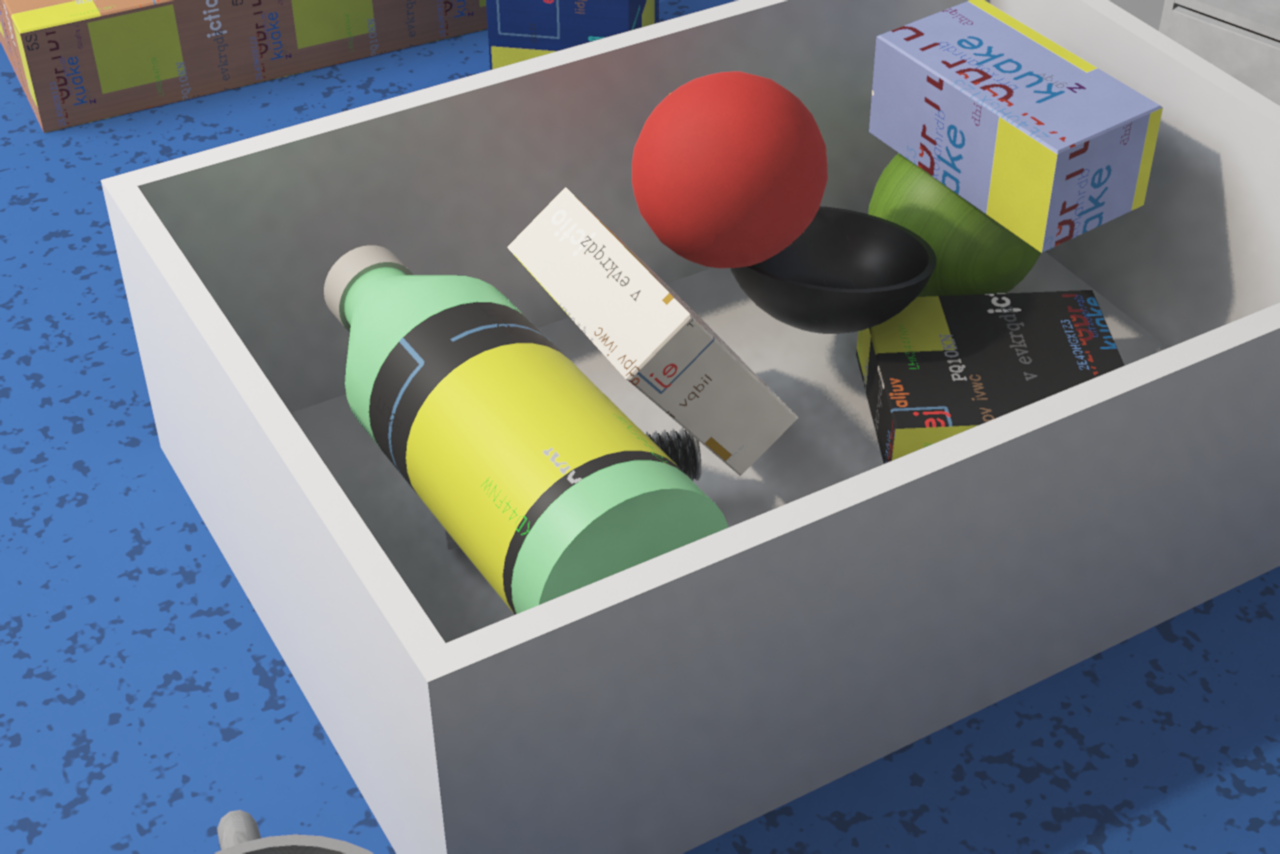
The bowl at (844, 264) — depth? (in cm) It's 73.2 centimeters away.
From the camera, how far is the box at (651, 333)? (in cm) Maybe 59.3 centimeters.
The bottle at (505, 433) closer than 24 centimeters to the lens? No.
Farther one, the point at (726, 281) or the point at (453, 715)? The point at (726, 281) is the farther one.
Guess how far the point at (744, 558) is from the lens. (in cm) Approximately 49.4 centimeters.
